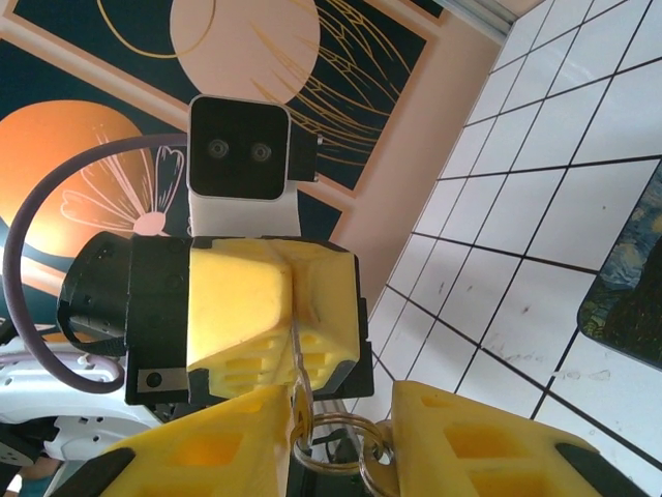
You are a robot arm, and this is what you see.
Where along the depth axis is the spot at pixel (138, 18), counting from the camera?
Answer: 0.656 m
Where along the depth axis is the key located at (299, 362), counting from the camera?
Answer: 0.103 m
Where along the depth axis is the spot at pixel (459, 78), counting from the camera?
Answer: 0.753 m
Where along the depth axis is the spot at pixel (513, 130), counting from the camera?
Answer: 0.534 m
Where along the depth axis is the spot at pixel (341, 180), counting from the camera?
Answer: 0.748 m
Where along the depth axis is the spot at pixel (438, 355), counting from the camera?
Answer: 0.469 m
